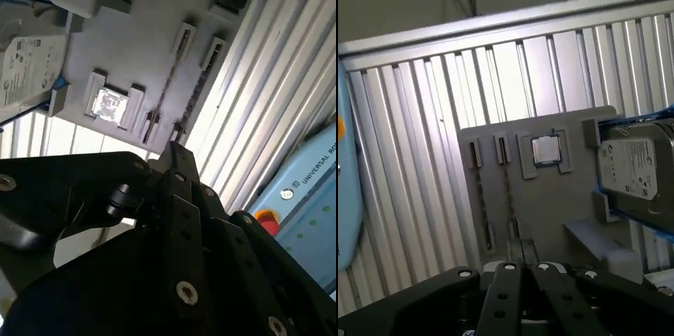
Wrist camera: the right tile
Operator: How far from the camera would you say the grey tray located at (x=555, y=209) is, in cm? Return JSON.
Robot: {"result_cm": 36.5}
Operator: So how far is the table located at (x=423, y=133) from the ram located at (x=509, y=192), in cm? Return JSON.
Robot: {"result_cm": 13.5}
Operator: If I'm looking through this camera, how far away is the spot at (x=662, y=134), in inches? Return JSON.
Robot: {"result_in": 9.0}
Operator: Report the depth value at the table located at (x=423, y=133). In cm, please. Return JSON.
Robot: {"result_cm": 35.2}
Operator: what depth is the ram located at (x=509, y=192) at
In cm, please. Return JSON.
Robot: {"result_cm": 35.7}
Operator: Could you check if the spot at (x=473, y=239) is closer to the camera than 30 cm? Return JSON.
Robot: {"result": false}
